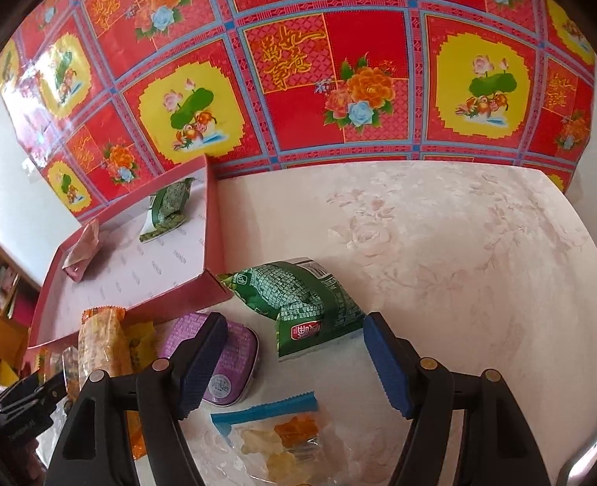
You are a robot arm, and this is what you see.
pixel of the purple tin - (234, 354)
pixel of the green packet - (297, 299)
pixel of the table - (433, 234)
